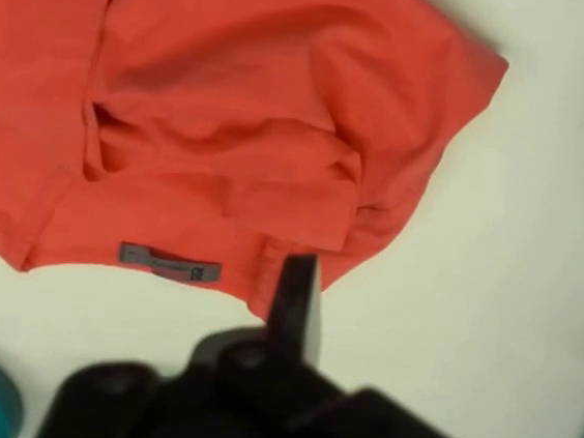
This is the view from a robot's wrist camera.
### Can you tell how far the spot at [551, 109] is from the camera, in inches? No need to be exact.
18 in

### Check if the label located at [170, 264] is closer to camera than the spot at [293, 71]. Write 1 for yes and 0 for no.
0

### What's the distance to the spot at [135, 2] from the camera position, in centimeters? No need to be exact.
41 cm

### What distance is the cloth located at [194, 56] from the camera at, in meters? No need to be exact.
0.42 m

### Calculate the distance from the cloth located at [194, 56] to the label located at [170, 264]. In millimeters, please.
156 mm

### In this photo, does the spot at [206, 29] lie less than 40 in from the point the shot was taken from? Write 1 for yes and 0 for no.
1

